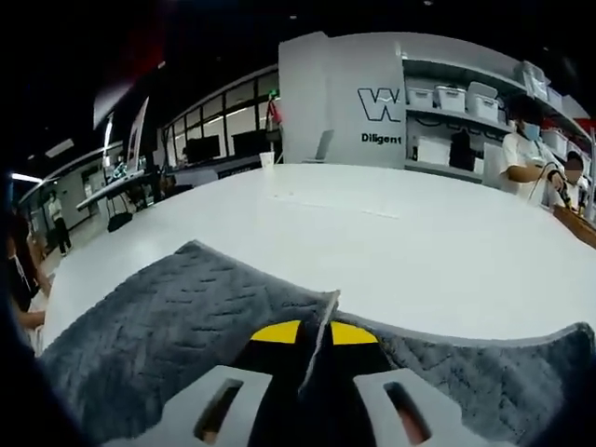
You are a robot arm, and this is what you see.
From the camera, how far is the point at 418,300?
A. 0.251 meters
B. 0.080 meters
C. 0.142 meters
C
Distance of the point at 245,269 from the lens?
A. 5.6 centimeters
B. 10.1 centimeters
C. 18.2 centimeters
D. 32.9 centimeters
C
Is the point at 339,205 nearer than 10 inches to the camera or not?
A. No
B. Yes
A
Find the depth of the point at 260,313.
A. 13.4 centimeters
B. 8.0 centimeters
A
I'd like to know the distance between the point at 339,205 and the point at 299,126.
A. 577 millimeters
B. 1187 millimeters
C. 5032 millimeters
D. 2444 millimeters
D
